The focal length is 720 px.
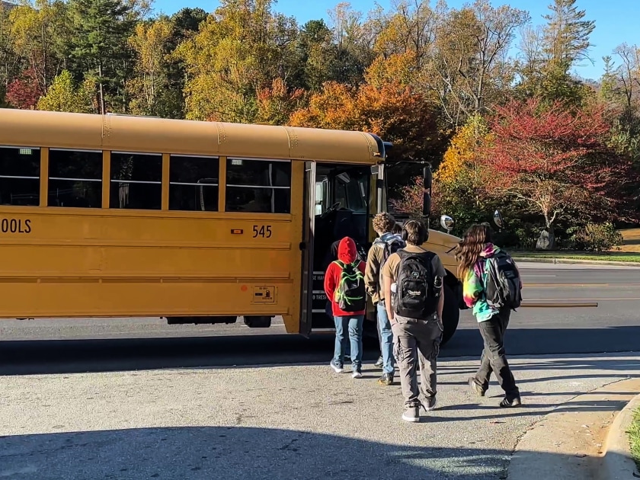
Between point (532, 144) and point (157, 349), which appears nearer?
point (157, 349)

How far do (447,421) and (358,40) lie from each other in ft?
223

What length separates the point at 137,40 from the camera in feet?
209

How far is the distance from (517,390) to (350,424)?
171cm

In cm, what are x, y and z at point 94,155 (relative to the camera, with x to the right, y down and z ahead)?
(-250, -93, 791)

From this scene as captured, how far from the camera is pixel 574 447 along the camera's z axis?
214 inches

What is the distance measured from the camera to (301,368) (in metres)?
8.08

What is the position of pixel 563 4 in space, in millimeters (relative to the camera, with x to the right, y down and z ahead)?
(21331, -20617, 63813)

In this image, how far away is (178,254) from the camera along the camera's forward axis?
27.0 feet

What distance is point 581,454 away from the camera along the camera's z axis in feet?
17.3

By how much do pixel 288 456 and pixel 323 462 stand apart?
0.89 ft

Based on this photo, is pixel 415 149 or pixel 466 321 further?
pixel 415 149

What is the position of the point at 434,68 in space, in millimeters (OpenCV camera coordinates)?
(8854, -13287, 55956)

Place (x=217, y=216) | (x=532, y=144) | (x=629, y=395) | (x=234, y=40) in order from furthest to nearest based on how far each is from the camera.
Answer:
1. (x=234, y=40)
2. (x=532, y=144)
3. (x=217, y=216)
4. (x=629, y=395)

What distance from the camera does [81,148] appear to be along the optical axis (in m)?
7.84

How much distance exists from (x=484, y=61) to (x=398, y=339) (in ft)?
175

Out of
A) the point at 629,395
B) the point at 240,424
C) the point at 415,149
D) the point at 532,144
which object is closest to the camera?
the point at 240,424

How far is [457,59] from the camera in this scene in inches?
2209

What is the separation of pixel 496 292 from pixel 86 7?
68171mm

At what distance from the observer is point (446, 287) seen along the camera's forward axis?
362 inches

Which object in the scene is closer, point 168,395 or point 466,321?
point 168,395

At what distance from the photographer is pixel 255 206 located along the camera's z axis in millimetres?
8543

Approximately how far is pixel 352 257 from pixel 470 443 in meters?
2.49
